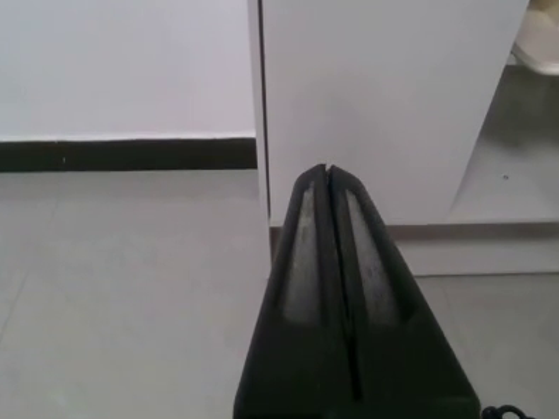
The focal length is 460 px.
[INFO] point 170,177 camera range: 92.5 cm
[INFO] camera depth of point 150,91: 82.4 cm
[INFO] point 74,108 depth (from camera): 84.5 cm
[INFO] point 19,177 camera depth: 92.1 cm
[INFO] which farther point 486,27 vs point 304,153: point 304,153
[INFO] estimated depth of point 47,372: 67.1 cm
